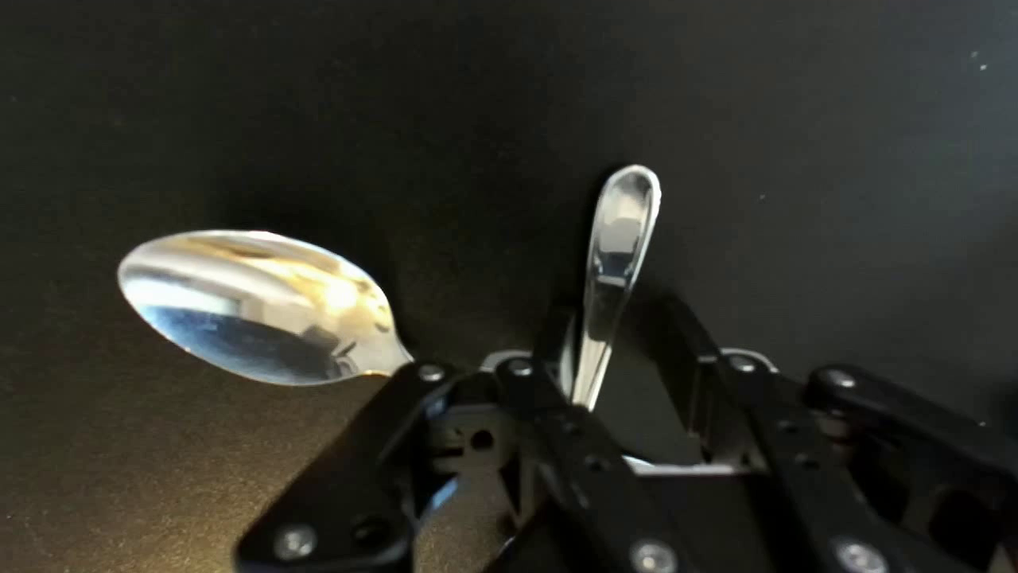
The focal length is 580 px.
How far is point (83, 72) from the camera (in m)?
0.131
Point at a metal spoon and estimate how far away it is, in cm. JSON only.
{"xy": [256, 299], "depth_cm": 13.0}
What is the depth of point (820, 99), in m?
0.154
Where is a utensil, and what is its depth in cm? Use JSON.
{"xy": [631, 192], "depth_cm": 15.5}
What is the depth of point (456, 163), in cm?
14.9
